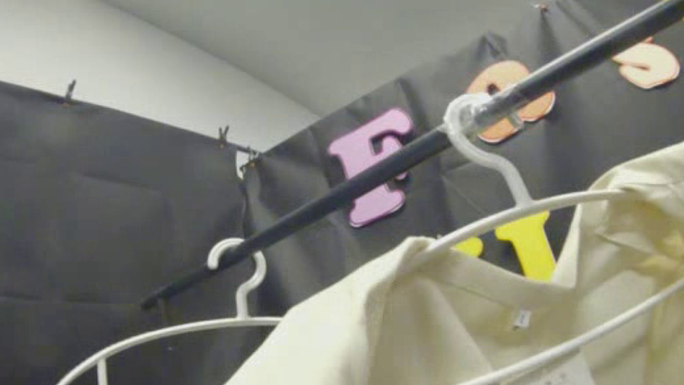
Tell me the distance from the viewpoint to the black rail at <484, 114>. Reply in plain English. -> The black rail at <484, 114> sits about 11.1 inches away.
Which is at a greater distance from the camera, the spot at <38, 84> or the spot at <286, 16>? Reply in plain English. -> The spot at <286, 16> is the farther one.
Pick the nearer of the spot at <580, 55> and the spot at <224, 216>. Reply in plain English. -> I'd say the spot at <580, 55>.
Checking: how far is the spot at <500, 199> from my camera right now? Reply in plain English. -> Roughly 36.9 inches from the viewpoint.
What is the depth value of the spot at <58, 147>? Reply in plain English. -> Maybe 38.2 inches.
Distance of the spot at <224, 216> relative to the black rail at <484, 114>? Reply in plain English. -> I'd say 44.9 inches.
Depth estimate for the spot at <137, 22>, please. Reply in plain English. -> It's about 67.3 inches away.
